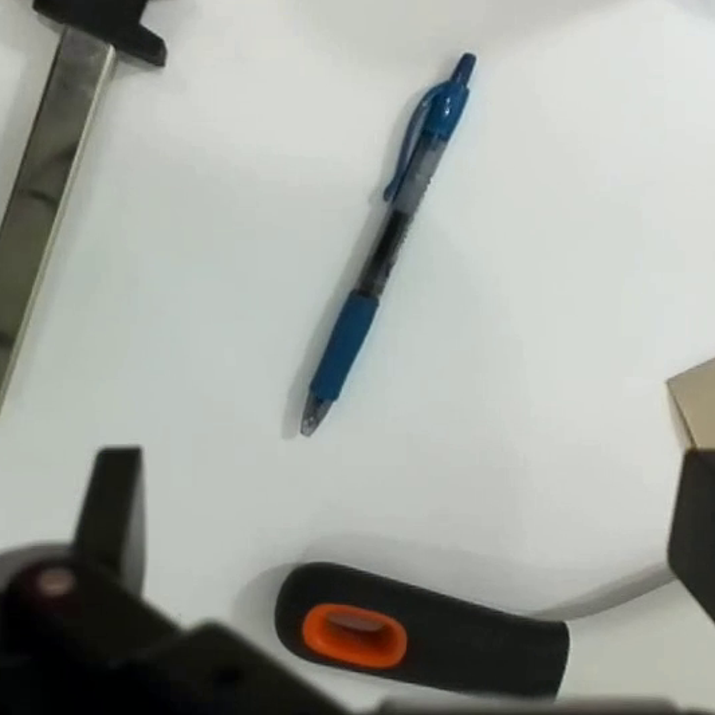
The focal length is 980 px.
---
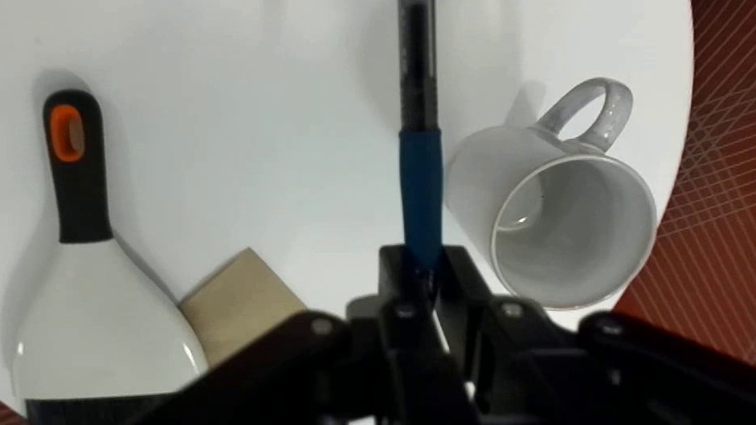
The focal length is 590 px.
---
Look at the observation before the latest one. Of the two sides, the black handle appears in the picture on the right.
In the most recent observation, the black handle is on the left.
